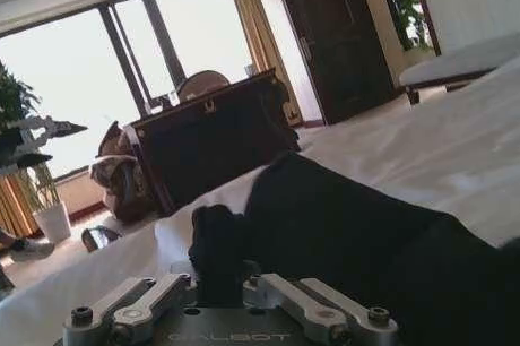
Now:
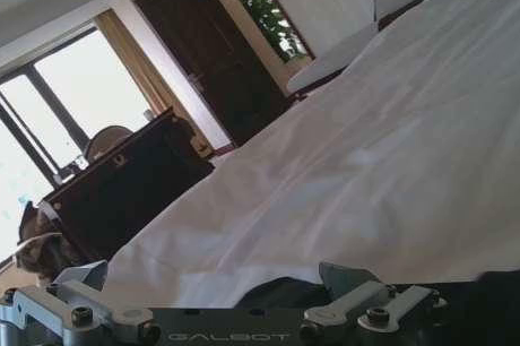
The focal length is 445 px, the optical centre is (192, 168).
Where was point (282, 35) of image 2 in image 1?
[411, 20]
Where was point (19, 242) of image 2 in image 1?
[98, 156]
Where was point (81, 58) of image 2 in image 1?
out of view
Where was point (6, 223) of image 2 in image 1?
[90, 135]
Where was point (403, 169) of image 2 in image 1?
[501, 206]
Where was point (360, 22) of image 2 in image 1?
[505, 27]
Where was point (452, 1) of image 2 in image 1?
out of view
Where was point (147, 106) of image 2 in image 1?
[250, 61]
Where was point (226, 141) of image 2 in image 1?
[318, 116]
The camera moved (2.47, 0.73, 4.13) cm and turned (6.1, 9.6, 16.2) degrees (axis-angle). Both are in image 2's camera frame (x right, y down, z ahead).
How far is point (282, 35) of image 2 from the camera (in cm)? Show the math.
In image 1: (411, 20)
Lens distortion: small
Without the rotation = (411, 20) rotated by (-6.1, -9.6, -16.2) degrees = (282, 37)
Disparity in y = 37 - 35 = 2 px, too small to triangulate
Estimated depth ≈ 557.5 cm
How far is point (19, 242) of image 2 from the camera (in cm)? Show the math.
In image 1: (98, 156)
Lens distortion: small
Without the rotation = (98, 156) rotated by (-6.1, -9.6, -16.2) degrees = (24, 243)
Disparity in x = 24 - 19 = 5 px, too small to triangulate
Estimated depth ≈ 392.5 cm
